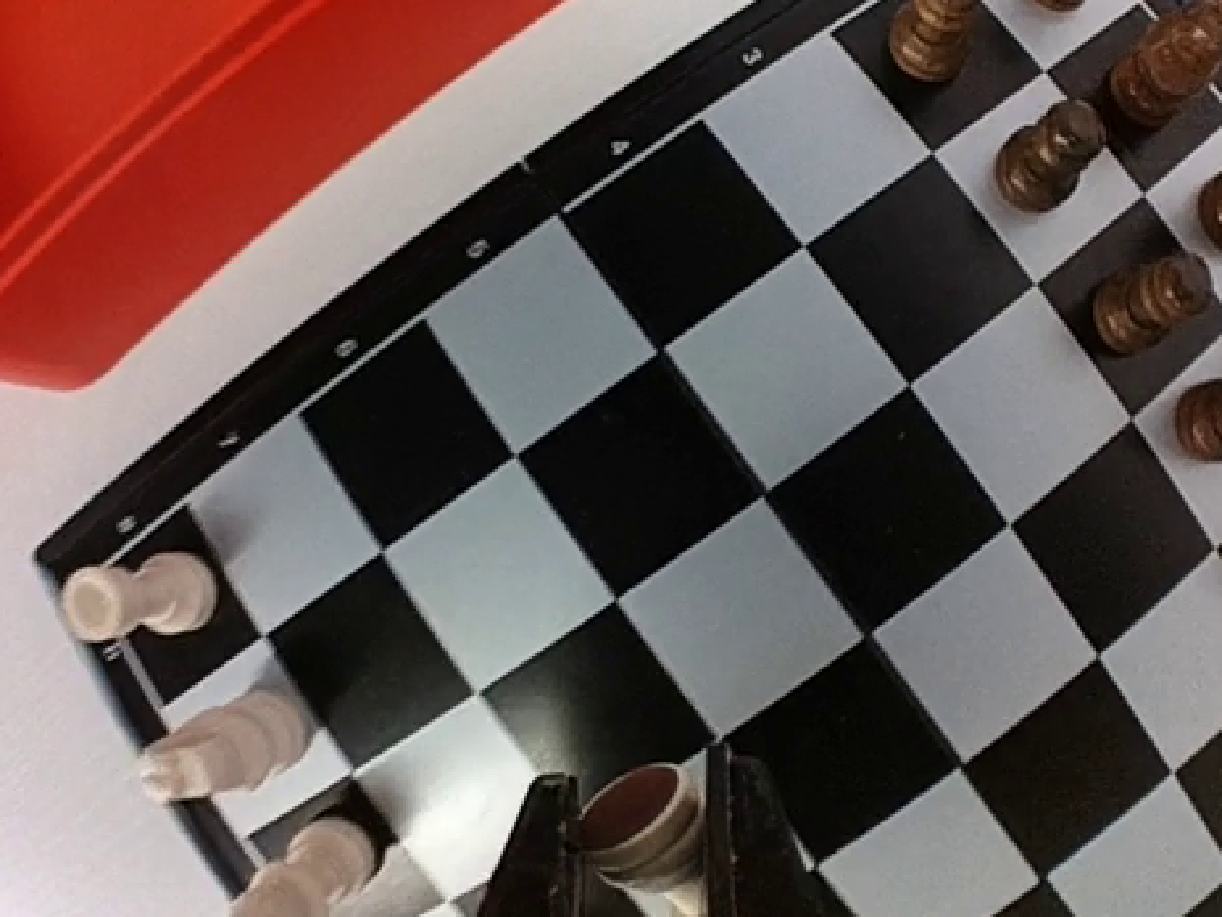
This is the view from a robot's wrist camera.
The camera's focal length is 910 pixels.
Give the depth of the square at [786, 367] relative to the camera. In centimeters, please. 16.1 centimeters.
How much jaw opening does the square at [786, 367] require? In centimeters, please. 3.1 centimeters.
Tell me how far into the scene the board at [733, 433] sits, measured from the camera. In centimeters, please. 16.0 centimeters.
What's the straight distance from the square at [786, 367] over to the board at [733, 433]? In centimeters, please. 1.5 centimeters.
